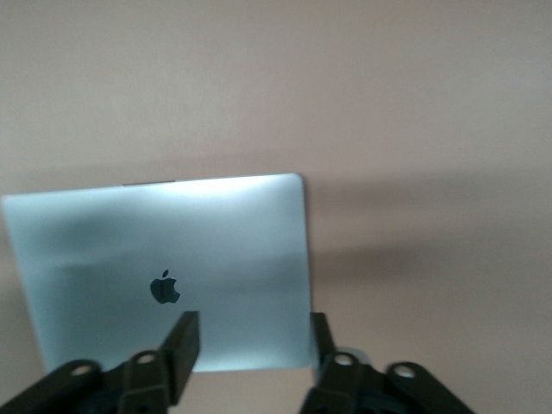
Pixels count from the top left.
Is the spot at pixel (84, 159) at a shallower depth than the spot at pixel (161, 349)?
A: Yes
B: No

B

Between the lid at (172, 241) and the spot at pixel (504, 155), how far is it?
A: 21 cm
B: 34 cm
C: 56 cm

B

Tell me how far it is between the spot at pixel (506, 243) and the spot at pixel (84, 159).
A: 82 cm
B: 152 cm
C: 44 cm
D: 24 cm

C

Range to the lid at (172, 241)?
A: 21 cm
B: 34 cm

B

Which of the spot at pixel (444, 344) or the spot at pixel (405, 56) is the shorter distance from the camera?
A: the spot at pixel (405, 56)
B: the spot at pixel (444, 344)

A

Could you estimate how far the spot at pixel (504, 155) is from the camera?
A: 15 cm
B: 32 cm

B

